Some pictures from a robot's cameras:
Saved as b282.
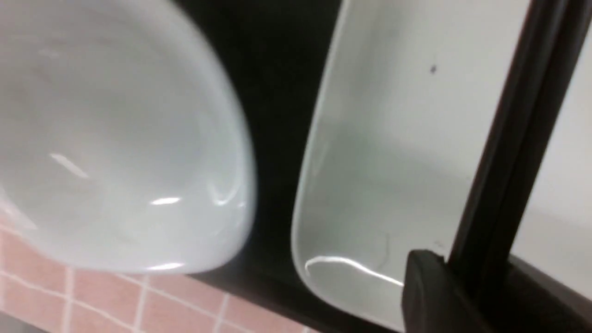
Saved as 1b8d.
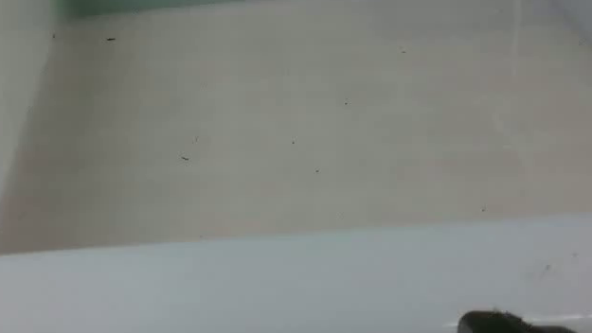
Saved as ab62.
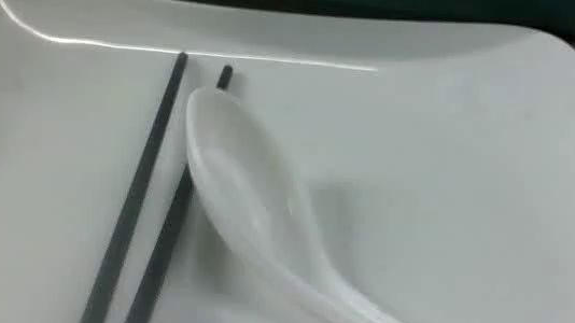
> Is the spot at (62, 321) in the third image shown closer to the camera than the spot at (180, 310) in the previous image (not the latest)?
No.
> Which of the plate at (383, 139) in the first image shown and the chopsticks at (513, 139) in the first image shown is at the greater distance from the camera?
plate
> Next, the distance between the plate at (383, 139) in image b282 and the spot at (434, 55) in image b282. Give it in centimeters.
3.7
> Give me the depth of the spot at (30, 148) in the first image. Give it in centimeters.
20.0
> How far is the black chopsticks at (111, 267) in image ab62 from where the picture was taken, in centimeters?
30.0
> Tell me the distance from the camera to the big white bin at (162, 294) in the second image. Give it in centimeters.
14.7
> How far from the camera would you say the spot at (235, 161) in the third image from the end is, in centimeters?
18.0
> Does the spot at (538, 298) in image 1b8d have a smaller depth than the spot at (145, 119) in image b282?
Yes.
